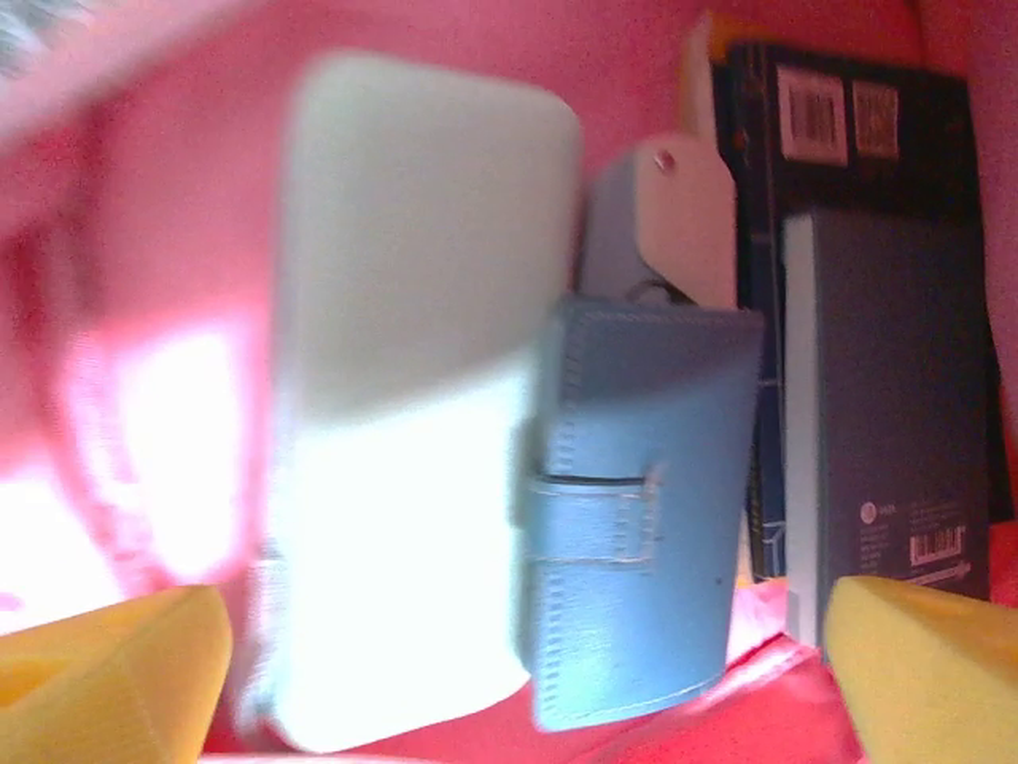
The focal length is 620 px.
Taking depth into account, what's the distance between the blue wallet at pixel x=633, y=500 and the dark book at pixel x=885, y=335? Roughly is fine.
121 mm.
Give the true size of the blue wallet along its longest axis. Roughly is fine.
110 mm.
Depth reading at the blue wallet? Roughly is fine.
158 mm.
